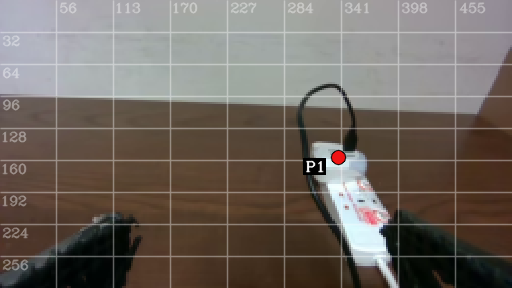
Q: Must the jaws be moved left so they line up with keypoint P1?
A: No.
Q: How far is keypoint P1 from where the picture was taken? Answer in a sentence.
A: It's roughly 13.2 in from the lens.
